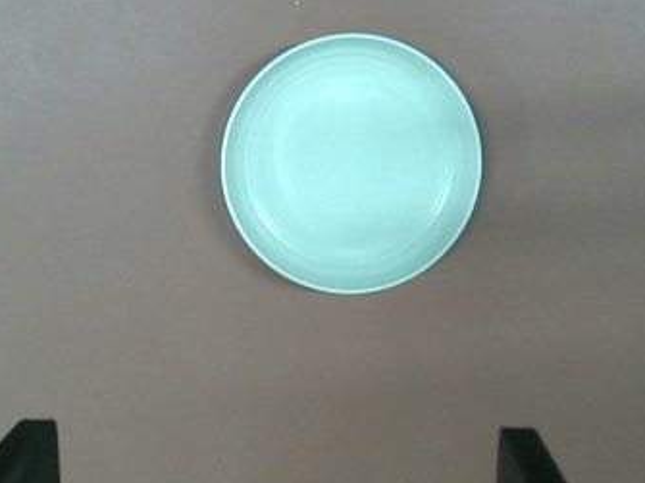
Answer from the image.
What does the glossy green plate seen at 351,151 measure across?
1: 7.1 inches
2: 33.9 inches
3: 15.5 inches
1
